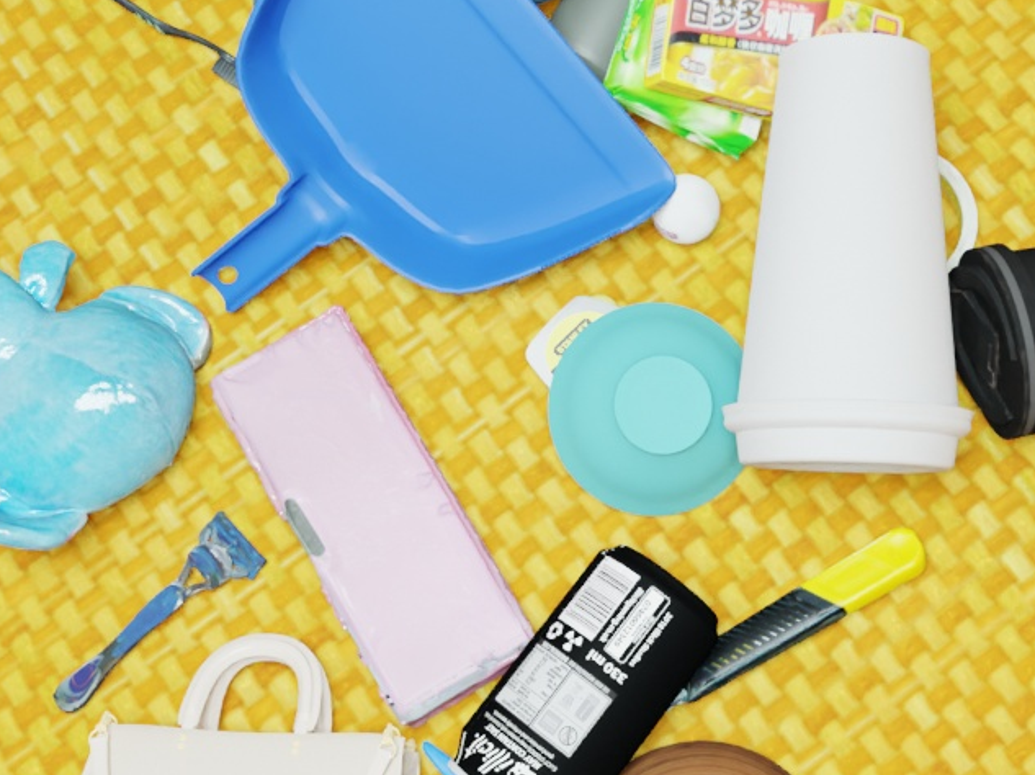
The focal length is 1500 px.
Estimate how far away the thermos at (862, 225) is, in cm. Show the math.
Edges: (848, 34), (848, 472)
Actual size parallel to the image plane ≈ 23.4 cm
Size in pixels = 472 − 34 = 438 px
Distance = focal length × actual size / size in pixels = 1500 × 23.4 / 438 = 80.1 cm
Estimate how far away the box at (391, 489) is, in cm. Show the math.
Edges: (275, 343), (471, 690)
Actual size parallel to the image plane ≈ 22.5 cm
Size in pixels = √((471 − 275)² + (690 − 343)²) = 399 px
Distance = focal length × actual size / size in pixels = 1500 × 22.5 / 399 = 84.6 cm
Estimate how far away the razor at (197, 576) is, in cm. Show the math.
Edges: (237, 527), (68, 713)
Actual size parallel to the image plane ≈ 14.3 cm
Size in pixels = √((237 − 68)² + (713 − 527)²) = 251 px
Distance = focal length × actual size / size in pixels = 1500 × 14.3 / 251 = 85.5 cm
